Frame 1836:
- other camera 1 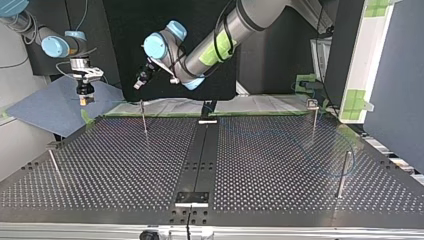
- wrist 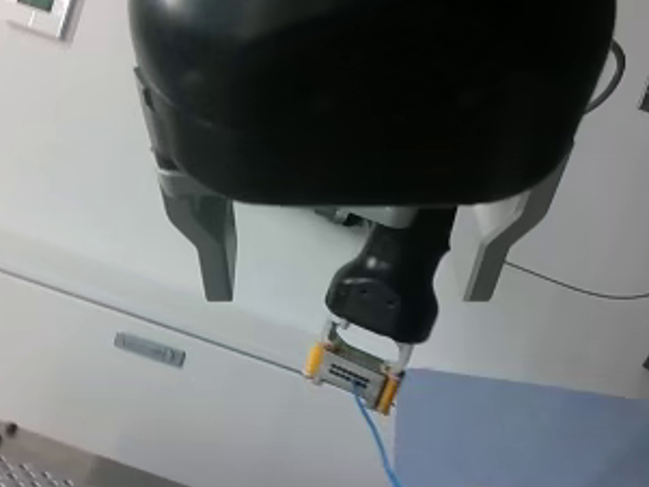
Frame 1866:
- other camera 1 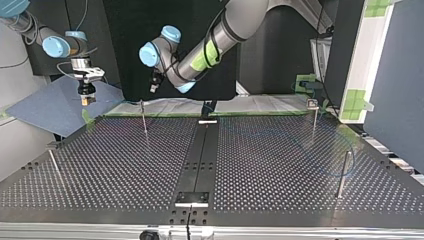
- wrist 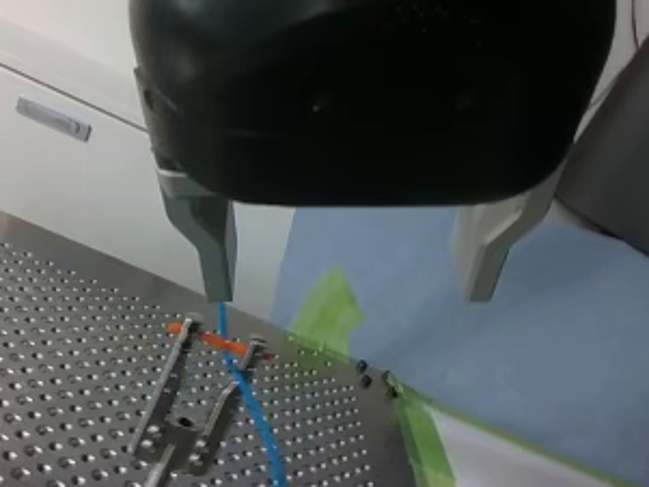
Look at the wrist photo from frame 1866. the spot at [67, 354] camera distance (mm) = 466
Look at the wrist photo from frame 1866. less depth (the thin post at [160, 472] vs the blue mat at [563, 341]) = thin post
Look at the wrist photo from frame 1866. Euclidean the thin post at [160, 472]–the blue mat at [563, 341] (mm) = 810
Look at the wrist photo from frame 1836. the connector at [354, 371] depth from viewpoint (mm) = 434
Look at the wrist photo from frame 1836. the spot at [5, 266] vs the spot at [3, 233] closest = spot at [5, 266]
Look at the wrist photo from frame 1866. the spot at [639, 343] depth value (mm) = 985
